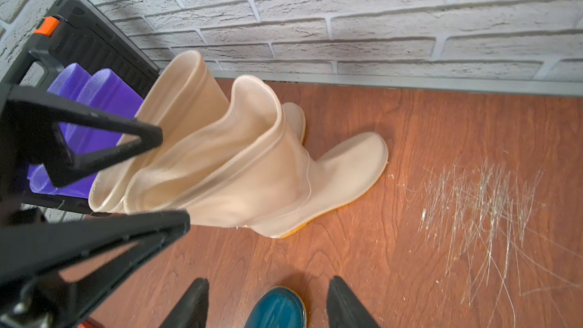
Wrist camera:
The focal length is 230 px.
Please estimate the fingertips' distance from the beige boot located at (240,173). Measure in mm. Answer: 107 mm
